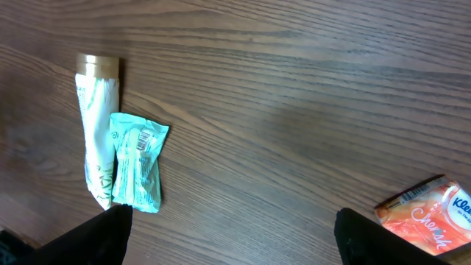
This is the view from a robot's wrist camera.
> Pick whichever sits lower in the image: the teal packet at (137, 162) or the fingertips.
In the image, the fingertips appear lower than the teal packet at (137, 162).
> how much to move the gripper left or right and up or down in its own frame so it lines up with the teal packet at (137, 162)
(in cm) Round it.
To line the gripper up with the teal packet at (137, 162) in its own frame, it should move 12 cm to the left and 9 cm down.
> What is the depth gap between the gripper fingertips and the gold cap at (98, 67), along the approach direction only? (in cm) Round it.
Close to 22 cm.
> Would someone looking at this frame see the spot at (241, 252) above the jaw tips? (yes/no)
No.
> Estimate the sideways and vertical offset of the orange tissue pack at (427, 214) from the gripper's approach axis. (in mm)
It's 173 mm to the right and 84 mm down.
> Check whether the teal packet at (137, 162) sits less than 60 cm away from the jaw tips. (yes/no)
Yes.
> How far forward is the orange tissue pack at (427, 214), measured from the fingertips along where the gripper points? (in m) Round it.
The orange tissue pack at (427, 214): 0.09 m.
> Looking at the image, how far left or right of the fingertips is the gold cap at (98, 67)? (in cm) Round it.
Should be 16 cm to the left.
